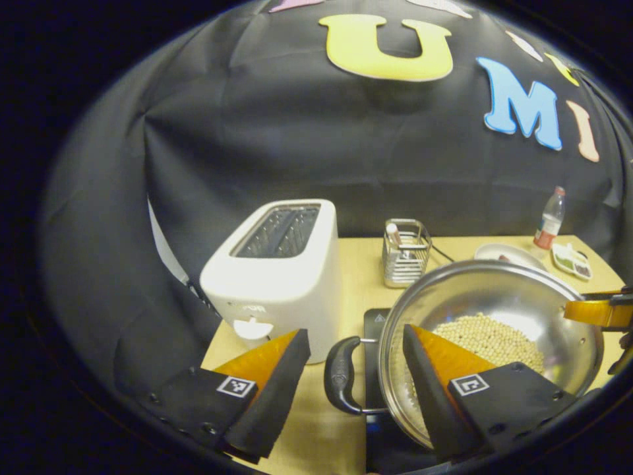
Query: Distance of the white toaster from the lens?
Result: The white toaster sits about 188 millimeters away.
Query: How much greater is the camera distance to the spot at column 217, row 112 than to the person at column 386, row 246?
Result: This photo doesn't show any person.
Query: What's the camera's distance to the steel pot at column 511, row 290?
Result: 180 millimeters.
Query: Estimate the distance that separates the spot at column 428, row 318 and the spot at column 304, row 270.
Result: Estimated: 153 millimeters.
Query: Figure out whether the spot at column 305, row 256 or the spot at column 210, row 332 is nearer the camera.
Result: Should be the spot at column 305, row 256.
